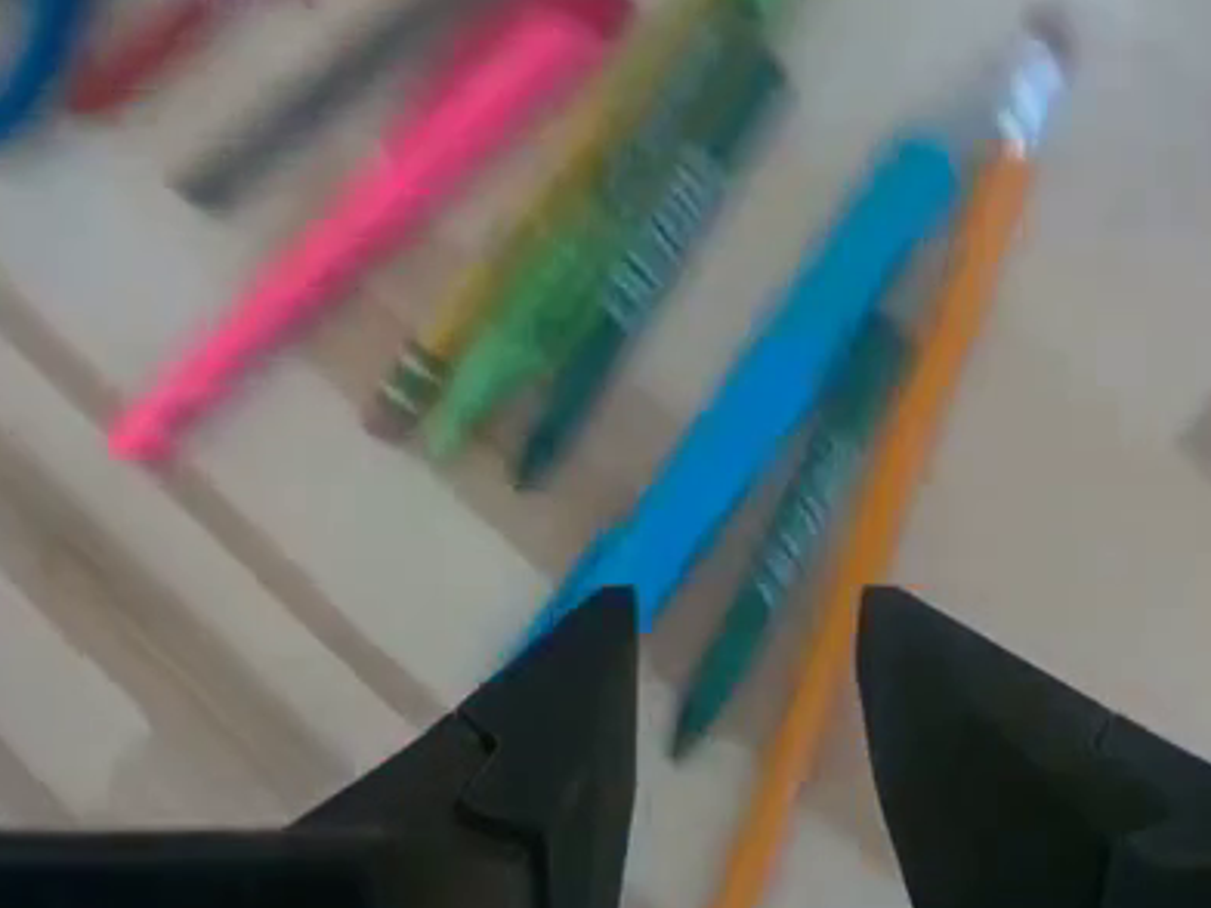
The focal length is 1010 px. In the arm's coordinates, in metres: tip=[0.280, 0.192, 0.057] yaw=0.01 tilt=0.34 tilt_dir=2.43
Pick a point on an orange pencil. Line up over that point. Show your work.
Orange pencil: at (909, 433)
Going straight down, the gripper lands at: (817, 507)
Offset right in the image ≈ 0.015 m
Offset up in the image ≈ 0.013 m
Image right, in the arm's axes = (cos(yaw), sin(yaw)) = (cos(0.01), sin(0.01)) = (1.000, 0.010)
Image up, in the arm's axes = (-sin(yaw), cos(yaw)) = (-0.010, 1.000)
Move = offset right × image right + offset up × image up = 0.015 × (1.000, 0.010) + 0.013 × (-0.010, 1.000) = (0.015, 0.013) m
New position = tip + move = (0.280, 0.192) + (0.015, 0.013) = (0.295, 0.205) m
Length of the move = √(0.015² + 0.013²) = 0.01985 m
Lined up before moving (within 0.02 m)? 0.01985 < 0.02, so yes
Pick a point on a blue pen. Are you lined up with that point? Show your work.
Blue pen: at (641, 557)
Going straight down, the gripper lands at: (817, 507)
Offset right in the image ≈ -0.030 m
Offset up in the image ≈ -0.010 m
Image right, in the arm's axes = (cos(yaw), sin(yaw)) = (cos(0.01), sin(0.01)) = (1.000, 0.010)
Image up, in the arm's axes = (-sin(yaw), cos(yaw)) = (-0.010, 1.000)
Move = offset right × image right + offset up × image up = -0.030 × (1.000, 0.010) + (-0.010) × (-0.010, 1.000) = (-0.030, -0.010) m
New position = tip + move = (0.280, 0.192) + (-0.030, -0.010) = (0.250, 0.182) m
Length of the move = √((-0.030)² + (-0.010)²) = 0.032 m
Lined up (within 0.02 m)? 0.032 ≥ 0.02, so no
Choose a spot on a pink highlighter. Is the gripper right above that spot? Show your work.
Pink highlighter: at (532, 50)
Going straight down, the gripper lands at: (817, 507)
Offset right in the image ≈ -0.050 m
Offset up in the image ≈ 0.079 m
Image right, in the arm's axes = (cos(yaw), sin(yaw)) = (cos(0.01), sin(0.01)) = (1.000, 0.010)
Image up, in the arm's axes = (-sin(yaw), cos(yaw)) = (-0.010, 1.000)
Move = offset right × image right + offset up × image up = -0.050 × (1.000, 0.010) + 0.079 × (-0.010, 1.000) = (-0.051, 0.079) m
New position = tip + move = (0.280, 0.192) + (-0.051, 0.079) = (0.229, 0.271) m
Length of the move = √((-0.051)² + 0.079²) = 0.094 m
Lined up (within 0.02 m)? 0.094 ≥ 0.02, so no
